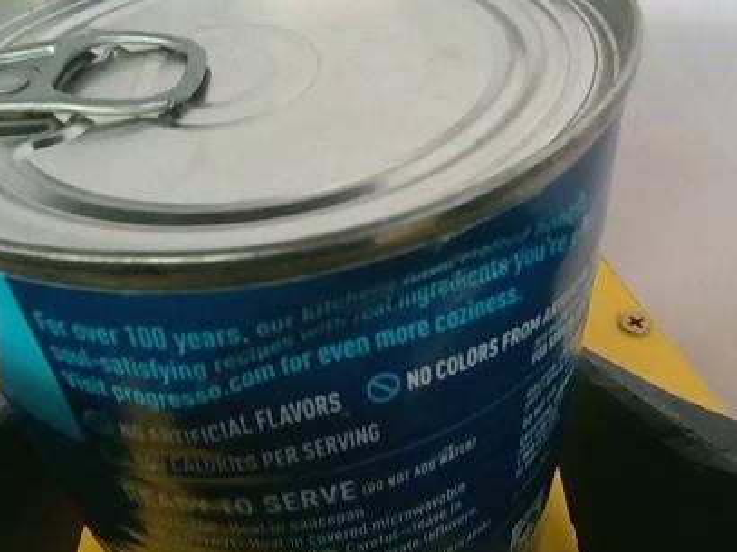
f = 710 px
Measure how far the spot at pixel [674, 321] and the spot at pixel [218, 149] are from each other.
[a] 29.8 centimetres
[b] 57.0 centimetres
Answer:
a
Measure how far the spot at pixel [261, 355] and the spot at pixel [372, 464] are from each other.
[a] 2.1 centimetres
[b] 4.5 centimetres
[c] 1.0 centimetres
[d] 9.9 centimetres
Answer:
a
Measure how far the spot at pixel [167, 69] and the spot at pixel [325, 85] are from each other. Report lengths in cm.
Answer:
1.9 centimetres
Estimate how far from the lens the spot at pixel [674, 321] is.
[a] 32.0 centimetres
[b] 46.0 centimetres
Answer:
a
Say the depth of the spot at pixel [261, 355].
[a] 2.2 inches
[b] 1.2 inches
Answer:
a
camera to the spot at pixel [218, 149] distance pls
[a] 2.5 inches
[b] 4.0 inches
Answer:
a
